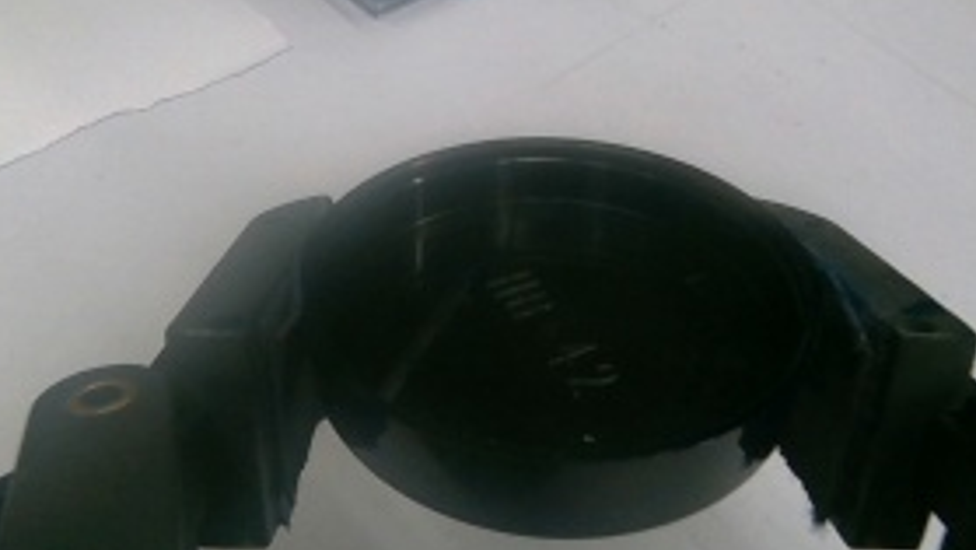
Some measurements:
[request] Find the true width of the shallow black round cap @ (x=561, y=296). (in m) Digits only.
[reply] 0.057
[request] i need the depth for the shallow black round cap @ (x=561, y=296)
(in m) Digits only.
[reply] 0.107
